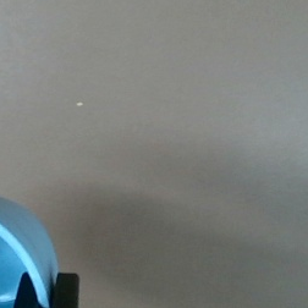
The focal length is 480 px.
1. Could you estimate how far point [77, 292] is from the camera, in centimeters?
approximately 14.9 cm
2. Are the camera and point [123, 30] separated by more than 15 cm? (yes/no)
yes
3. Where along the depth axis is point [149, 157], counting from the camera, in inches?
approximately 14.4 in
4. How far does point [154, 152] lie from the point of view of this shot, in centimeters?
approximately 36.7 cm
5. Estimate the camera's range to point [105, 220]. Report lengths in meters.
approximately 0.367 m
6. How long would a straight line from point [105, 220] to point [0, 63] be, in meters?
approximately 0.144 m
